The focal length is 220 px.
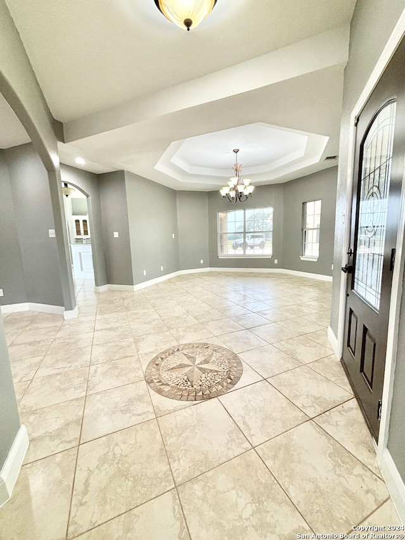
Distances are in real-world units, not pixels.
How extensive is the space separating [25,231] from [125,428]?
146 inches

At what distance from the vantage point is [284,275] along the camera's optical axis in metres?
6.54

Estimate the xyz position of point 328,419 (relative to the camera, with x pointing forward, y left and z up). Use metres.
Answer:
(1.43, -0.84, -0.99)

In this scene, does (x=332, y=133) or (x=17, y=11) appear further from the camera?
(x=332, y=133)

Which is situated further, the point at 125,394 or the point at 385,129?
the point at 125,394

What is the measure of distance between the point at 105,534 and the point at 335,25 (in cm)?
363

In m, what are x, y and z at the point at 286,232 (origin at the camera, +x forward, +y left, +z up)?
(6.51, -2.54, 1.12)

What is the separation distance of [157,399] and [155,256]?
176 inches

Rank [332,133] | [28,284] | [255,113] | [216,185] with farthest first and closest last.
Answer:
[216,185], [28,284], [332,133], [255,113]

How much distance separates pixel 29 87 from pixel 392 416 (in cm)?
371

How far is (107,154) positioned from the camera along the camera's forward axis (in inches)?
145

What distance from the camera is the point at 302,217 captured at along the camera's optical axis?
19.9 feet

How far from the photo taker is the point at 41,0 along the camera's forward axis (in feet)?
5.14

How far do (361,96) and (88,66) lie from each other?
2462mm

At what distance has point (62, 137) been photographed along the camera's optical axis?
3.13m

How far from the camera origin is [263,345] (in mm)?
2402

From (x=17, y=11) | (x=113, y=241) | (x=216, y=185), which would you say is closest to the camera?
(x=17, y=11)

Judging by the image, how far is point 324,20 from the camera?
177cm

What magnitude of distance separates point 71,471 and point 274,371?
5.14 ft

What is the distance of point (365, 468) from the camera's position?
1.12 metres

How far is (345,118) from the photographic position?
1.97 metres

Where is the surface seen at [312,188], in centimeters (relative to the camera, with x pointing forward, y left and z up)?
(564, -286, 211)
